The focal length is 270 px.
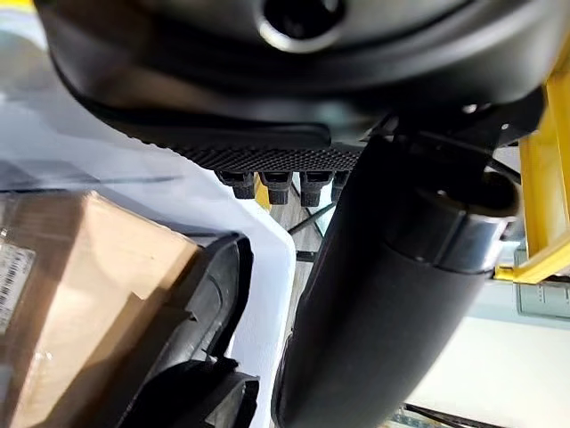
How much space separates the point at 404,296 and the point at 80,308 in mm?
260

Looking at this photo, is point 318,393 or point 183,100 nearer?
point 183,100

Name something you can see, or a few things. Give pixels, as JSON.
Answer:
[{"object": "barcode", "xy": [13, 272]}]

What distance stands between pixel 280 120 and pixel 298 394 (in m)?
0.081

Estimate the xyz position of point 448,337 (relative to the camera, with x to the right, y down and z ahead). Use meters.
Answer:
(0.037, 0.028, 0.067)

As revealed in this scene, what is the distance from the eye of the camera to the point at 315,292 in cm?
7.3

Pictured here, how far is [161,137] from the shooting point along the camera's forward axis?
0.062 m

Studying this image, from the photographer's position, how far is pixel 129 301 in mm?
255

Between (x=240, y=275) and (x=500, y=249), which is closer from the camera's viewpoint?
(x=500, y=249)

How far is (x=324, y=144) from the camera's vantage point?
0.199 feet

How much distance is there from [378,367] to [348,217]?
4.1cm

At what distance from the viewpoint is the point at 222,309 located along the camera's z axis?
0.362 meters

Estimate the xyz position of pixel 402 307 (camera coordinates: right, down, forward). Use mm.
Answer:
(23, 18, 61)

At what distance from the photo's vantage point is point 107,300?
23.6 cm

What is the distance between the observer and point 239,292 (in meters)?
0.400

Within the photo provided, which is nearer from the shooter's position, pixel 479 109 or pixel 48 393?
pixel 479 109

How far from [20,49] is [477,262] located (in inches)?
7.58

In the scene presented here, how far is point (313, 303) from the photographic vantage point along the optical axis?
74mm
